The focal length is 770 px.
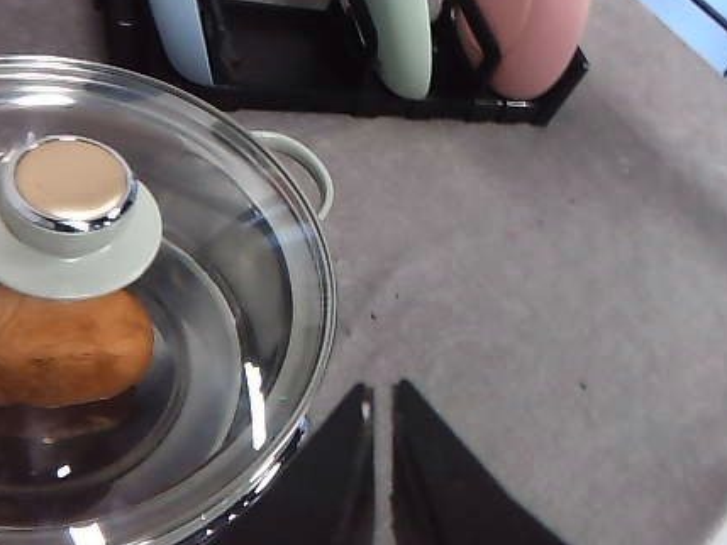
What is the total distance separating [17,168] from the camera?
0.29 metres

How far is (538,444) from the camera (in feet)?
1.74

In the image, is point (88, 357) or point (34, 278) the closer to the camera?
point (34, 278)

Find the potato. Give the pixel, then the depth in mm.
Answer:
[43, 344], 352 mm

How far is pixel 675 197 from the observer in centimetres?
74.4

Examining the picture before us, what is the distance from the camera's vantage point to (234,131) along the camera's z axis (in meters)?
0.41

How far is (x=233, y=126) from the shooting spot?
1.344 feet

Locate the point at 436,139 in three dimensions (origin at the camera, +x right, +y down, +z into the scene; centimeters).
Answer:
(6.4, -11.8, 67.2)

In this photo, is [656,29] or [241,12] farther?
[656,29]

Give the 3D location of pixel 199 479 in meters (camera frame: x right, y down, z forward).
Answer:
(-0.065, 0.082, 0.315)

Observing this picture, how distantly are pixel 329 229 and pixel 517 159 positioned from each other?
0.715ft

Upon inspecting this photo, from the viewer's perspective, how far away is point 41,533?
28.3 cm

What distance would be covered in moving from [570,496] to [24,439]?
332mm

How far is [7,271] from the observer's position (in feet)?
0.95

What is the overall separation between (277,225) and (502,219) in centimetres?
29.3

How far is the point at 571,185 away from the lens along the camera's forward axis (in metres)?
0.70

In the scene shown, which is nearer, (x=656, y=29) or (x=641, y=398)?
(x=641, y=398)

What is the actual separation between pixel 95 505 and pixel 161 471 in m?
0.04
